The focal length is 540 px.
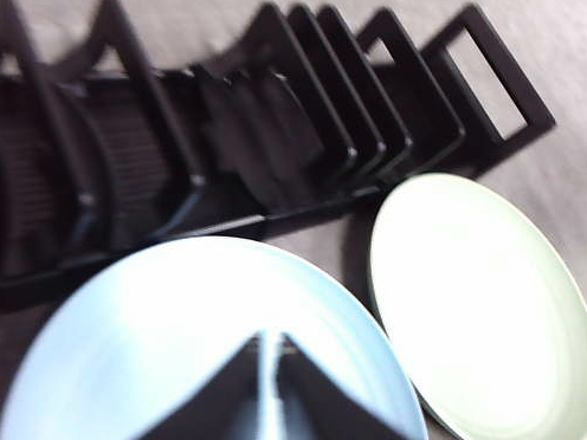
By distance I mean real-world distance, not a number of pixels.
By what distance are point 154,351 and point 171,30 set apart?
0.732 ft

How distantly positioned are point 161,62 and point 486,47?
0.250 meters

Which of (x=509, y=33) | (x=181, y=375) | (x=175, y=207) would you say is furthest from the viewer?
(x=509, y=33)

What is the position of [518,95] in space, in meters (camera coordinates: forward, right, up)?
(0.418, 0.169, 0.094)

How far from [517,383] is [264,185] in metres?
0.224

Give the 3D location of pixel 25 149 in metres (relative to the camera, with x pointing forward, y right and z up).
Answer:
(0.257, -0.129, 0.034)

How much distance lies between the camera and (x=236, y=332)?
0.289 metres

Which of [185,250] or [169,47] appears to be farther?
[169,47]

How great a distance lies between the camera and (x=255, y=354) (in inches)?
4.55

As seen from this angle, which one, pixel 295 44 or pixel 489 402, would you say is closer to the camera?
pixel 295 44

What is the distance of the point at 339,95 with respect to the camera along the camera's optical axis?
306mm

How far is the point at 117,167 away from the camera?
0.268 metres

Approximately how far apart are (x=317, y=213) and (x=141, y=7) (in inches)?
7.27

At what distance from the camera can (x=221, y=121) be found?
0.324 metres

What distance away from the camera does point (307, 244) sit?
0.343 m

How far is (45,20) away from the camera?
321 millimetres

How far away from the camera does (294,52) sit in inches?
12.00

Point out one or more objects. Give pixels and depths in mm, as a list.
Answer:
- green plate (488, 301): 399 mm
- blue plate (179, 312): 273 mm
- rack (118, 160): 270 mm
